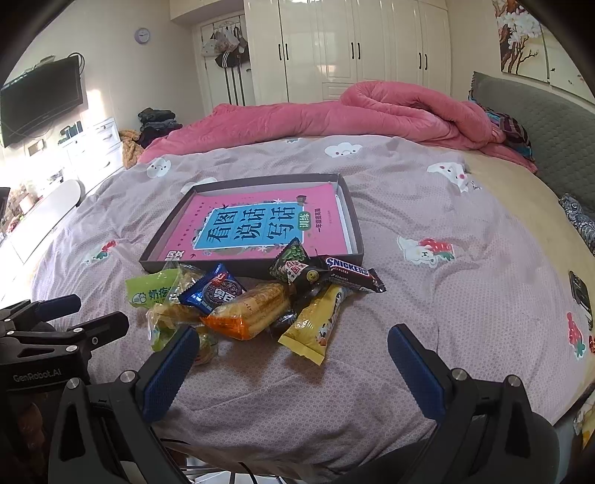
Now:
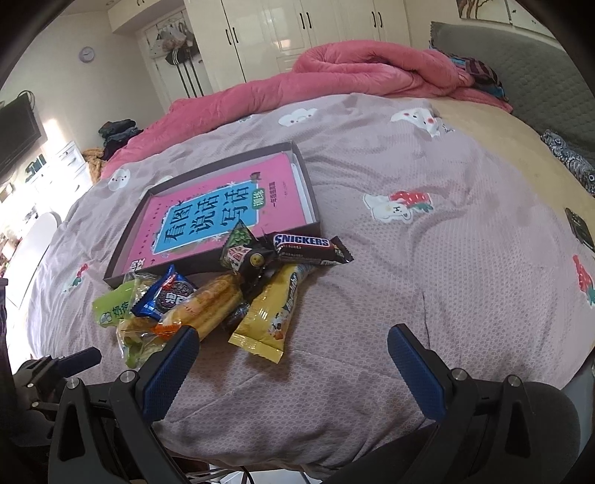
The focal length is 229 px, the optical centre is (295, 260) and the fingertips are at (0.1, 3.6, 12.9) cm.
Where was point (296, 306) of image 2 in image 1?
[336, 321]
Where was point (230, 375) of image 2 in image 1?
[267, 373]
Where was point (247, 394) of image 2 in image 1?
[280, 391]
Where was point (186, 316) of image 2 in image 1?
[245, 312]
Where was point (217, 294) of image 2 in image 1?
[271, 298]
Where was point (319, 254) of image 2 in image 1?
[360, 281]
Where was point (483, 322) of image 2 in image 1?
[484, 357]
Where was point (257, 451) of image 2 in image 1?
[278, 446]
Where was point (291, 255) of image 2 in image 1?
[339, 277]
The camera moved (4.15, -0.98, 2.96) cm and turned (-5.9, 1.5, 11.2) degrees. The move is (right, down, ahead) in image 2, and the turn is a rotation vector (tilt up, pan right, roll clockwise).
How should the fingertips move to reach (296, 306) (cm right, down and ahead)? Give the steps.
In image 1: (336, 321)
Lens distortion: small
With the camera's turn undone = (336, 321) rotated by (5.9, -1.5, -11.2) degrees = (338, 288)
Shift in x = 338 - 296 = 42 px
Pixels from centre = 338 - 295 = 43 px
Depth = (focal length * move right - pixels from centre * move ahead) / shift = (229 * 4.15 - 43 * 2.96) / 42 = (950.35 - 127.28) / 42 = 823.07 / 42 = 19.6 cm
Right of the camera = (x - centre x) * depth / focal length = (296 - 295) * 19.6 / 229 = 0.1 cm
Down from the camera = (y - centre y) * depth / focal length = (306 - 260) * 19.6 / 229 = 3.9 cm
From the fingertips = (right, down, depth) - fingertips = (0.1, 3.9, 19.6) - (0.1, 3.6, 12.9) = (0.0, 0.3, 6.7) cm
Would closing now pinch that exact spot? no
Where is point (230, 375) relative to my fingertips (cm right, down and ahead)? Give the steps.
In image 1: (267, 373)
Lens distortion: too large to triangulate
Estimated depth ~ 16.6 cm
Right of the camera ~ -5.3 cm
Down from the camera ~ 9.5 cm
From the fingertips = (right, down, depth) - fingertips = (-5.3, 9.5, 16.6) - (0.1, 3.6, 12.9) = (-5.4, 5.9, 3.7) cm
Would closing now pinch that exact spot? no
